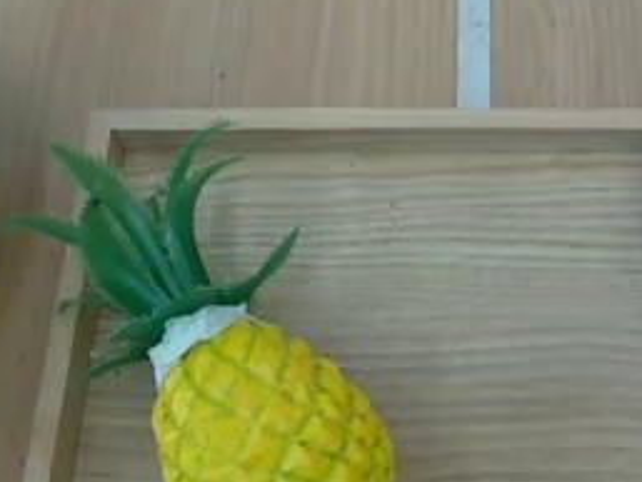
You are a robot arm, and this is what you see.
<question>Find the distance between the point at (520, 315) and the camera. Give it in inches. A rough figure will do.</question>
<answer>12 inches</answer>
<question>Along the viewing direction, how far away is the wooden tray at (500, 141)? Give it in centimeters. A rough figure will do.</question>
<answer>33 centimeters</answer>
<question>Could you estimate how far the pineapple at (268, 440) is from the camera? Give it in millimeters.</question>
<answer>243 millimeters</answer>
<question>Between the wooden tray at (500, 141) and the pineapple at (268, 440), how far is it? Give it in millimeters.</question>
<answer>140 millimeters</answer>
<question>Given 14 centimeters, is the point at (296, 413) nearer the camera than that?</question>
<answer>no</answer>
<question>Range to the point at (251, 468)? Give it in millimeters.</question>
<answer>242 millimeters</answer>
